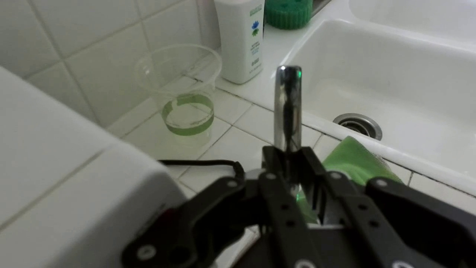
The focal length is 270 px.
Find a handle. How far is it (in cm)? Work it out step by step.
Location: (287, 108)
Opposite edges: (288, 66), (288, 153)
Size in the image = 153 - 66 = 87 px
True size ≈ 5.2 cm
Depth = focal length * true size / size in the image = 270 * 5.2 / 87 = 16.1 cm
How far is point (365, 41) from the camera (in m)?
0.65
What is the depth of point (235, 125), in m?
0.39
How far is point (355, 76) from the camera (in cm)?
70.9
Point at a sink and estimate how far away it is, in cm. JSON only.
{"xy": [402, 82], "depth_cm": 65.7}
